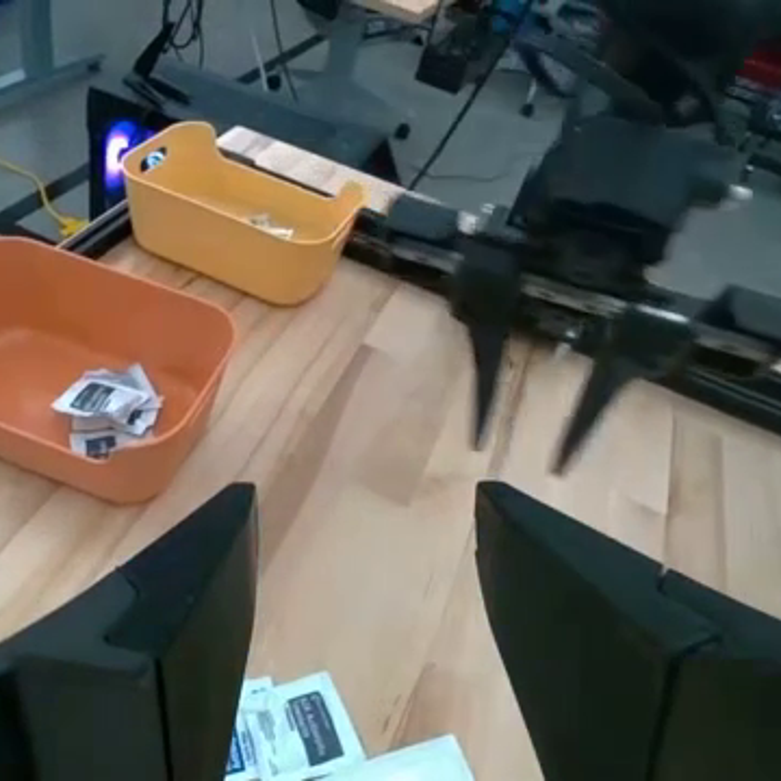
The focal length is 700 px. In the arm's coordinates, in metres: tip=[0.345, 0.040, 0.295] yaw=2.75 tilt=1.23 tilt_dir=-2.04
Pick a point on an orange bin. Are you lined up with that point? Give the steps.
Orange bin: pixel (107, 406)
Going straight down, the gripper lands: below the image
Error right in the image ≈ -0.096 m
Error up in the image ≈ 0.293 m
Image right, in the arm's axes = (cos(yaw), sin(yaw)) = (cos(2.75), sin(2.75)) = (-0.924, 0.382)
Image up, in the arm's axes = (-sin(yaw), cos(yaw)) = (-0.382, -0.924)
Move = error right · image right + error up · image up = -0.096 · (-0.924, 0.382) + 0.293 · (-0.382, -0.924) = (-0.023, -0.307) m
Goal = tip + move = (0.345, 0.040) + (-0.023, -0.307) = (0.322, -0.267) m
Distance to move = √((-0.023)² + (-0.307)²) = 0.308 m
Lined up (within 0.02 m)? 0.308 ≥ 0.02, so no
